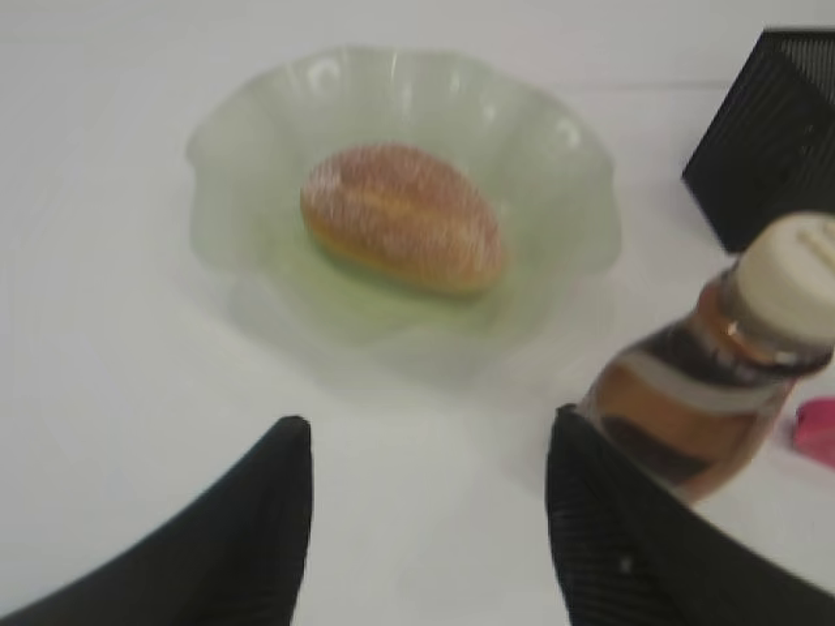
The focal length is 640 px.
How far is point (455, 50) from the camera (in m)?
0.484
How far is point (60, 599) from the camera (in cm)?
6.5
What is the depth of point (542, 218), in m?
0.357
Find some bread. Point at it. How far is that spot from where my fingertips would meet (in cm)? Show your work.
Where the fingertips would meet: pixel (430, 460), depth ≈ 12.0 cm
Bread: pixel (402, 215), depth ≈ 29.5 cm
Ahead = object depth − fingertip depth = 29.5 − 12.0 = 17.5 cm
Right of the fingertips ≈ -0.9 cm
Down from the fingertips ≈ -6.7 cm
Straight-line distance = √(ahead² + right² + down²) = √(17.5² + (-0.9)² + (-6.7)²) = 18.8 cm
